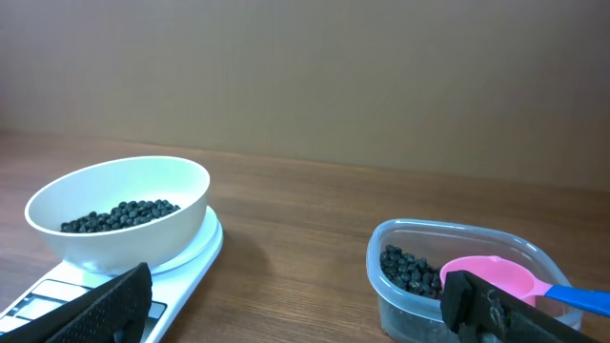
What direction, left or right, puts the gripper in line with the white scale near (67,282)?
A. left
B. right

A

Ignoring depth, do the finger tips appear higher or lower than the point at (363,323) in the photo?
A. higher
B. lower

A

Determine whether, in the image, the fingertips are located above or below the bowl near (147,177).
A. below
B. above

A

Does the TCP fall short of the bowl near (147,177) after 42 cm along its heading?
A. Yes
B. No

B

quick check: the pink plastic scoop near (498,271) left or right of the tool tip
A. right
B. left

A

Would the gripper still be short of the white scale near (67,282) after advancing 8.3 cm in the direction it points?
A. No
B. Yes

B

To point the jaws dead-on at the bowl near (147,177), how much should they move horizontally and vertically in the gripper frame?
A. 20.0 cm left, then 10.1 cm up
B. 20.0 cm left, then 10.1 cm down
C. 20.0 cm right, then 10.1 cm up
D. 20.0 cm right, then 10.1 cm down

B

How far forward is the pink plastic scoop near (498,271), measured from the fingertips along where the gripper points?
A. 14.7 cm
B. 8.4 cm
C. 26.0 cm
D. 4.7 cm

A

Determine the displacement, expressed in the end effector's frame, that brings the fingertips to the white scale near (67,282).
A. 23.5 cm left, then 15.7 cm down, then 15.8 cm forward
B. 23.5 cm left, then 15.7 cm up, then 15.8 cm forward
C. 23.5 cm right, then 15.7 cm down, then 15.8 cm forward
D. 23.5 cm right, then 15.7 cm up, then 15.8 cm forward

A

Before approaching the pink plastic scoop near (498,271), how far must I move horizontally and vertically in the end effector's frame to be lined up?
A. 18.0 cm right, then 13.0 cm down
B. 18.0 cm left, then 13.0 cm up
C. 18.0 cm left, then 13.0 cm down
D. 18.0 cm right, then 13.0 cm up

A

